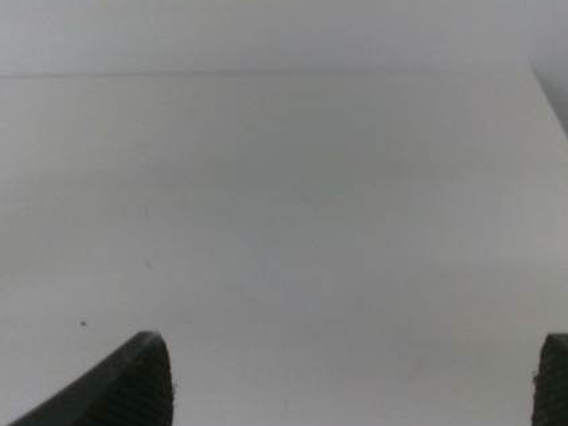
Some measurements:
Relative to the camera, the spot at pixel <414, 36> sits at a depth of 63 cm.
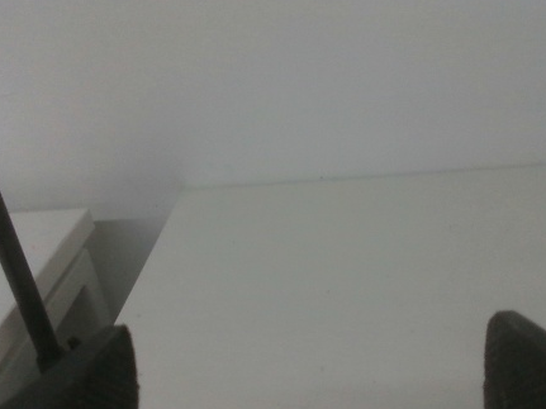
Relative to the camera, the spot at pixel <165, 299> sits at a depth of 49 cm.
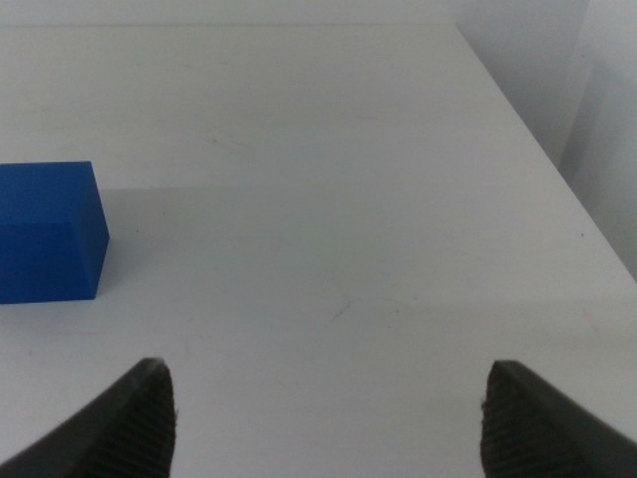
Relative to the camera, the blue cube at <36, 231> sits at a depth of 27 cm.
